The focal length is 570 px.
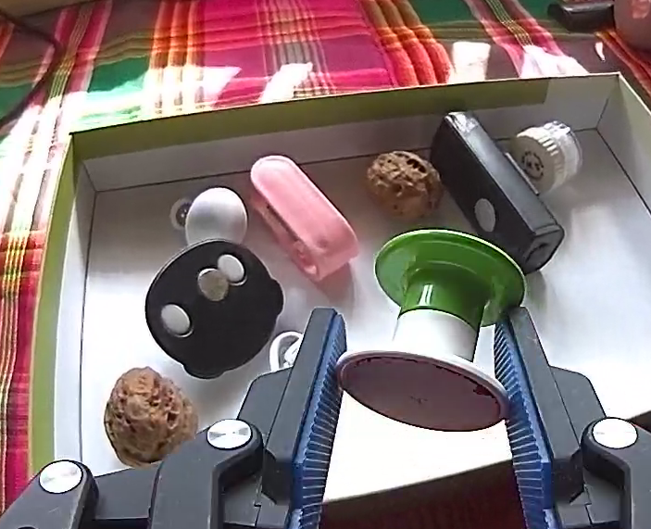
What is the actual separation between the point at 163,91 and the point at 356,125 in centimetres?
10.9

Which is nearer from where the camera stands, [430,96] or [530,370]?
[530,370]

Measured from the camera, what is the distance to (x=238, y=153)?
0.229m

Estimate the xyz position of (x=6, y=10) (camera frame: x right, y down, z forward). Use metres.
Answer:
(-0.232, -0.163, 0.327)

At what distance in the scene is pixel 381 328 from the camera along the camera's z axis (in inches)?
7.74

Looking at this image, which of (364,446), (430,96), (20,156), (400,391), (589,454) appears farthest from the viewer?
(20,156)

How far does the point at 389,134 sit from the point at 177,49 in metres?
0.142

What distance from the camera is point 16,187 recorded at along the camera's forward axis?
0.785ft

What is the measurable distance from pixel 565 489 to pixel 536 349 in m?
0.033

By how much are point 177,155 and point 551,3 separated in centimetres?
27.2

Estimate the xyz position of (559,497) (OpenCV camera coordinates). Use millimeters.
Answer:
(32, 34, 72)

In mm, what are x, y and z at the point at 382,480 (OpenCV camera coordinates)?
(16, 67, 166)

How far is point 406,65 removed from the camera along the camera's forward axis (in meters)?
0.282

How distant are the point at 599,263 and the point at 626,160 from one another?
0.199 ft

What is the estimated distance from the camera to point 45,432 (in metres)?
0.148

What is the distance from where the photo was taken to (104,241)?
219 millimetres

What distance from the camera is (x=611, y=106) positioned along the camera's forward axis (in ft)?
0.764

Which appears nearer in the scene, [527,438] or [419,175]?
[527,438]

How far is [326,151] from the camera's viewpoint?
0.235 metres

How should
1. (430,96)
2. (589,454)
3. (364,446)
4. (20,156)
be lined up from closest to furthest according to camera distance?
(589,454) < (364,446) < (430,96) < (20,156)

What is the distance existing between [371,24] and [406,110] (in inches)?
4.53

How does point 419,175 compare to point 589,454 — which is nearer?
point 589,454

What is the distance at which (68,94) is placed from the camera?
10.92 inches
